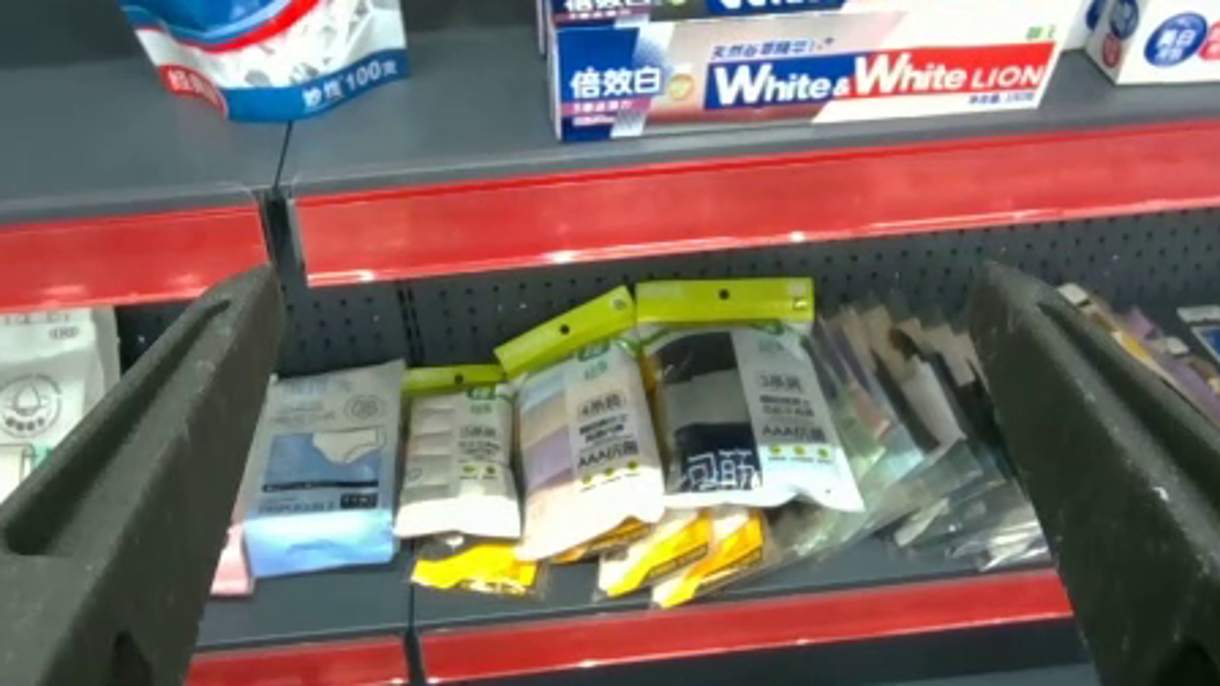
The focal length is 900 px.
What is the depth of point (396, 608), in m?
0.71
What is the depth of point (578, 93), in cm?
38.5
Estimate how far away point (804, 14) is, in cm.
36.7
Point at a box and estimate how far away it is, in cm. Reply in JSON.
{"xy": [924, 42], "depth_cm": 38.2}
